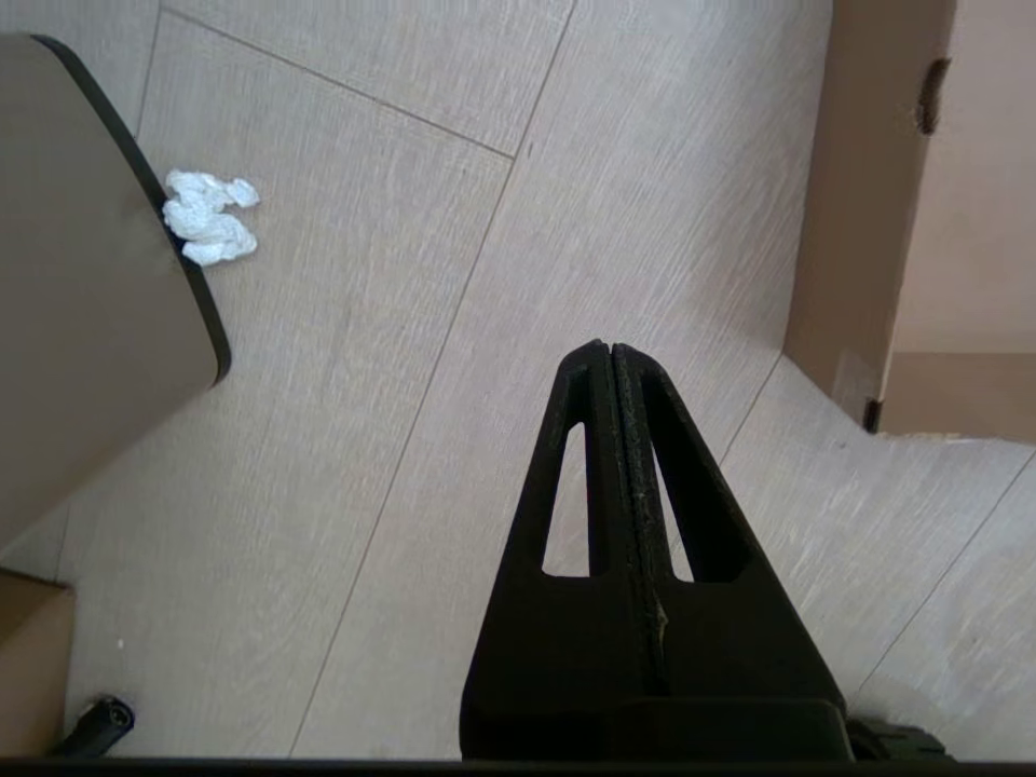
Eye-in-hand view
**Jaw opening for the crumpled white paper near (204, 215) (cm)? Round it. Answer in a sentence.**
The real-world width of the crumpled white paper near (204, 215) is close to 4 cm.

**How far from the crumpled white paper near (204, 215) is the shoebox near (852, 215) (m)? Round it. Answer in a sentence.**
The actual distance between the shoebox near (852, 215) and the crumpled white paper near (204, 215) is close to 0.35 m.

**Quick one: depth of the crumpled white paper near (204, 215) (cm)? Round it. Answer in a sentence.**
The crumpled white paper near (204, 215) appears at a camera distance of 40 cm.

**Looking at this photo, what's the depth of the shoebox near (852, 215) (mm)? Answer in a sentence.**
In camera coordinates, the shoebox near (852, 215) has a depth of 354 mm.

